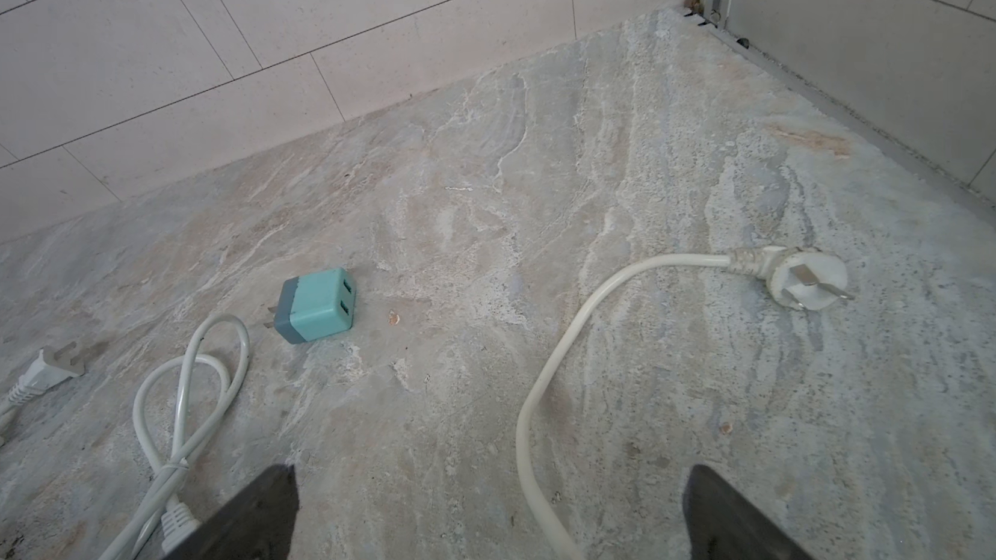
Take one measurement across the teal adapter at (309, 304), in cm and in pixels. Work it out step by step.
True span ~ 4.3 cm
Edge pixels: (302, 275), (318, 338)
Apparent span = sqrt((318 - 302)**2 + (338 - 275)**2) = 65 px
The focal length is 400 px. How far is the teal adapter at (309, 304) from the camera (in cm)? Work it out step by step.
Depth = focal length * true span / apparent span = 400 * 4.3 / 65 = 26.5 cm
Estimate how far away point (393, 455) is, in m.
0.223
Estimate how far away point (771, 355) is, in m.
0.205
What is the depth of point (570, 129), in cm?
36.6
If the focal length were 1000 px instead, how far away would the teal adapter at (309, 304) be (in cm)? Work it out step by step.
Depth = focal length * true span / apparent span = 1000 * 4.3 / 65 = 66.2 cm
